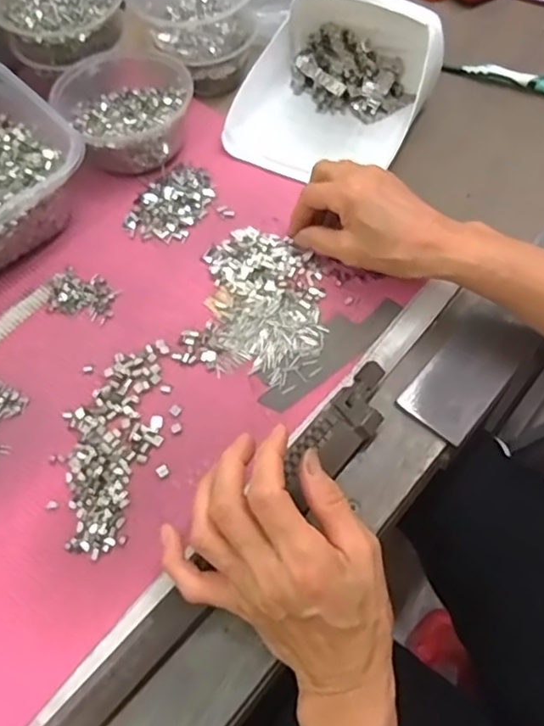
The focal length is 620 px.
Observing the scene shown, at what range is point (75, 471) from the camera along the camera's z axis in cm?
40.3

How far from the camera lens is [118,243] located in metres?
0.490

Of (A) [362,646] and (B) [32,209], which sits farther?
(B) [32,209]

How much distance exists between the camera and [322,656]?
331 millimetres

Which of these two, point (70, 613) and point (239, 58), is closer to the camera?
point (70, 613)

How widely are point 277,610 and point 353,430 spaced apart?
0.400 feet

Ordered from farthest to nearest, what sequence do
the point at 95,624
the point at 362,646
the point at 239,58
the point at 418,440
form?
1. the point at 239,58
2. the point at 418,440
3. the point at 95,624
4. the point at 362,646

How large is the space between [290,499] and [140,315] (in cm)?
20.1

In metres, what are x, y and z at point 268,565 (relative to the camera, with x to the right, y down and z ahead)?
(-0.001, 0.100, 0.323)

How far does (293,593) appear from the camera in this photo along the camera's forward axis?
320mm

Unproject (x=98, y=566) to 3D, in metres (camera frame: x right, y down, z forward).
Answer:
(-0.101, 0.118, 0.379)

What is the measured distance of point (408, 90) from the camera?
1.811 feet

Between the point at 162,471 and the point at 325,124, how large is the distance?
342 millimetres

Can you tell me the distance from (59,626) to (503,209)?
1.475 feet

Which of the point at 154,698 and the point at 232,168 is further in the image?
the point at 232,168

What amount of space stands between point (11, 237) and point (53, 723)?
0.999ft

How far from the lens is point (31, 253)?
488mm

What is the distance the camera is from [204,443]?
41.0 cm

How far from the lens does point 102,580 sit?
1.236ft

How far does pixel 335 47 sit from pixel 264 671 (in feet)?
1.653

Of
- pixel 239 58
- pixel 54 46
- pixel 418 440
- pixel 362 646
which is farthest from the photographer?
pixel 239 58

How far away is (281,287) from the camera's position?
0.460 meters

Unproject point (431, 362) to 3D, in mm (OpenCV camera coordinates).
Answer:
(114, -1, 442)
